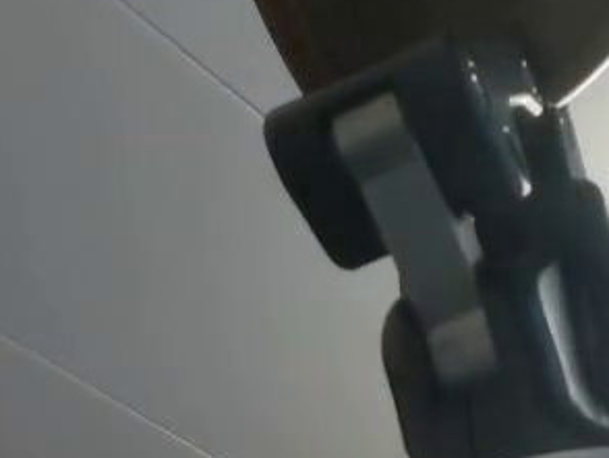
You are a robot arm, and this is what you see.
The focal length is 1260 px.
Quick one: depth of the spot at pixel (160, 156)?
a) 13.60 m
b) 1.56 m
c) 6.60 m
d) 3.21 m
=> b
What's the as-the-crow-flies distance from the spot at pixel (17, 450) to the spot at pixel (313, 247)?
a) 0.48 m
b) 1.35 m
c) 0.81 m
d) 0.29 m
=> a
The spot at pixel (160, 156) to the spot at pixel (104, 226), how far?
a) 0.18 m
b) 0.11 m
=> b
